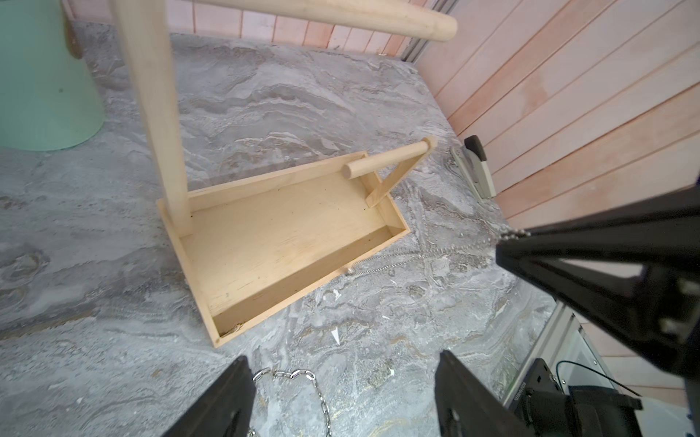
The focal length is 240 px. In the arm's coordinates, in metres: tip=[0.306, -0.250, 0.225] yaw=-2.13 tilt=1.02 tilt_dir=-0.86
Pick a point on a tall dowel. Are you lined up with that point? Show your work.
Tall dowel: pixel (139, 15)
Spot straight below the gripper: (257, 361)
Error right in the picture ≈ -0.095 m
Error up in the picture ≈ 0.109 m
Picture right, in the arm's axes = (cos(yaw), sin(yaw)) = (cos(-2.13), sin(-2.13)) = (-0.531, -0.848)
Picture up, in the arm's axes = (-sin(yaw), cos(yaw)) = (0.848, -0.531)
Move = error right × picture right + error up × picture up = -0.095 × (-0.531, -0.848) + 0.109 × (0.848, -0.531) = (0.143, 0.023) m
New position = tip + move = (0.306, -0.250) + (0.143, 0.023) = (0.449, -0.227) m
Length of the move = √(0.143² + 0.023²) = 0.145 m
Lined up (within 0.02 m)? 0.145 ≥ 0.02, so no
